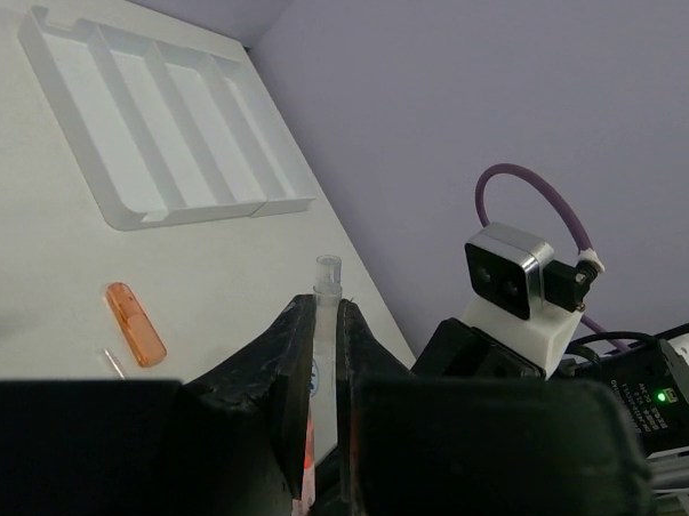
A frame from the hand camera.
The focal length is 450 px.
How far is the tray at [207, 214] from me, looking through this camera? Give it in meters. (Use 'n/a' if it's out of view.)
~0.546 metres
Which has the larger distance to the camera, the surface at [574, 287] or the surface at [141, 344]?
The surface at [141, 344]
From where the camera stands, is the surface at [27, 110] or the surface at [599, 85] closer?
The surface at [27, 110]
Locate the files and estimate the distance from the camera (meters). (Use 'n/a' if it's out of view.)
n/a
